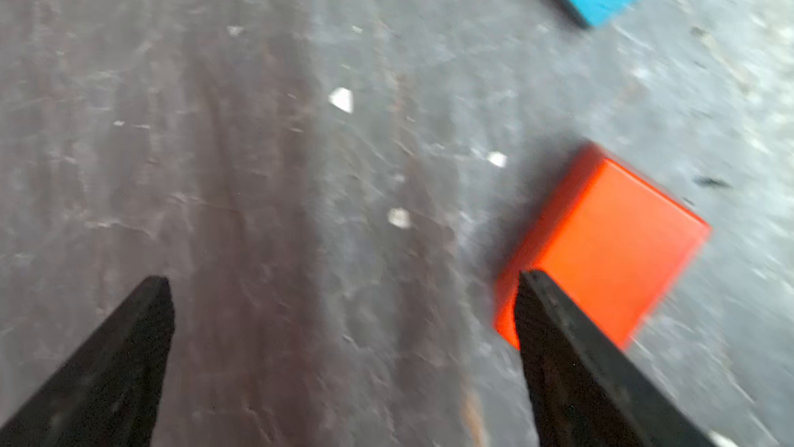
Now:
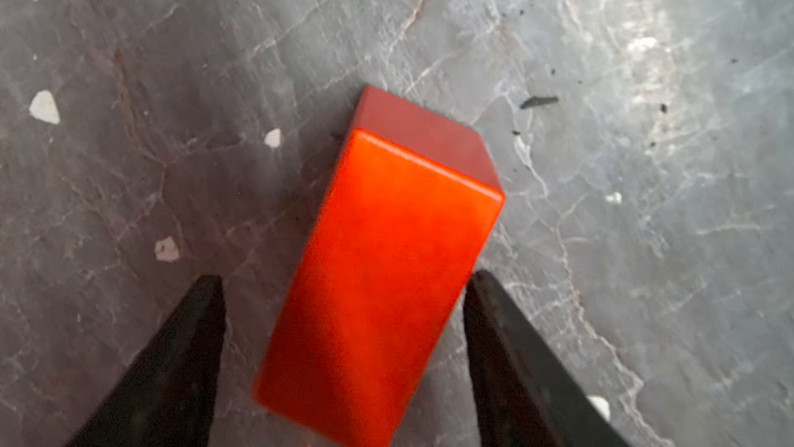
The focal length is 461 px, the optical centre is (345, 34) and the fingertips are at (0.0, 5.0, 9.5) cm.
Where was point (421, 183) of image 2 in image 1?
[649, 205]
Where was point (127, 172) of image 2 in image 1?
[386, 156]
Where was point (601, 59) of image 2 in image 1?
[767, 163]
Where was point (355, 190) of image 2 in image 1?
[599, 199]
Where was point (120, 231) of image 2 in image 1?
[370, 195]
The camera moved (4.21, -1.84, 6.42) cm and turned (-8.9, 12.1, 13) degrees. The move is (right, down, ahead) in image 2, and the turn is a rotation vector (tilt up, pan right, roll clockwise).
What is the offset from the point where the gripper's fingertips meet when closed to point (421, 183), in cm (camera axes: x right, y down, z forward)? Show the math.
Same point in image 1: (649, 205)
Lens distortion: small
Corrected for the turn = (649, 205) rotated by (8.9, -12.1, -13) degrees = (536, 62)
Disparity in y = 62 - 183 = -121 px
Pixels from centre = 62 - 34 = 28 px
Depth = (focal length * move down - pixels from centre * move ahead) / disparity = (461 * (-1.84) - 28 * 6.42) / (-121) = (-848.24 - 179.76) / (-121) = -1028 / (-121) = 8.5 cm
Right of the camera ≈ 1.4 cm
Down from the camera ≈ 2.6 cm
From the fingertips = (right, down, depth) - fingertips = (1.4, 2.6, 8.5) - (0.0, 5.0, 9.5) = (1.4, -2.4, -1.0) cm
Would closing now pinch that exact spot? no
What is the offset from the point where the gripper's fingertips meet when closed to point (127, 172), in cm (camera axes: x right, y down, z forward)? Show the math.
Same point in image 1: (386, 156)
Lens distortion: small
Corrected for the turn = (386, 156) rotated by (8.9, -12.1, -13) degrees = (307, 81)
Disparity in x = 307 - 127 = 180 px
Pixels from centre = 307 - 345 = -38 px
Depth = (focal length * move right - pixels from centre * move ahead) / disparity = (461 * 4.21 - (-38) * 6.42) / 180 = (1940.81 - (-243.96)) / 180 = 2184.77 / 180 = 12.1 cm
Right of the camera ≈ -5.7 cm
Down from the camera ≈ 3.4 cm
From the fingertips = (right, down, depth) - fingertips = (-5.7, 3.4, 12.1) - (0.0, 5.0, 9.5) = (-5.7, -1.6, 2.6) cm
Would closing now pinch that exact spot? no
